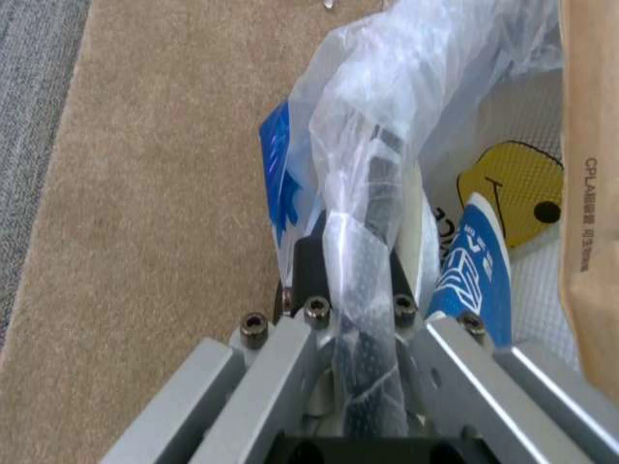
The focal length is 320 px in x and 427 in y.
I need to know which is nearer the camera, the spot at pixel (574, 387) or the spot at pixel (183, 64).
A. the spot at pixel (574, 387)
B. the spot at pixel (183, 64)
Answer:
A.
Give the depth of the spot at pixel (547, 193) relative to the camera.
A. 90 millimeters
B. 194 millimeters
C. 898 millimeters
D. 417 millimeters
Answer:
B.
Please report the distance between the lens and the spot at pixel (466, 348).
A. 78 millimeters
B. 50 millimeters
Answer:
A.
Estimate, in the real 3D scene, the distance from the spot at pixel (399, 113) to the spot at pixel (183, 64).
A. 842 millimeters
B. 240 millimeters
C. 1578 millimeters
D. 449 millimeters
Answer:
D.
